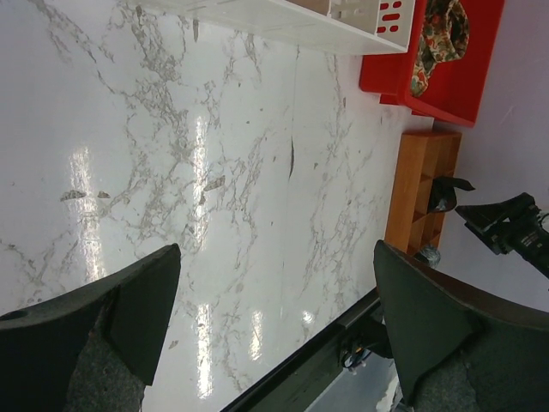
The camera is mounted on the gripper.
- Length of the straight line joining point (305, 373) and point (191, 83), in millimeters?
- About 504 millimeters apart.
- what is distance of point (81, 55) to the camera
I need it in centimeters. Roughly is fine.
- 22 centimeters or so.
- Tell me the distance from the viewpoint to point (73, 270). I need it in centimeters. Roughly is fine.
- 25 centimeters from the camera.
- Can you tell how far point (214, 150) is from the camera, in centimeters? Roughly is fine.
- Approximately 32 centimeters.
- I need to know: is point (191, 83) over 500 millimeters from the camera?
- No
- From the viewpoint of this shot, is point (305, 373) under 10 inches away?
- No
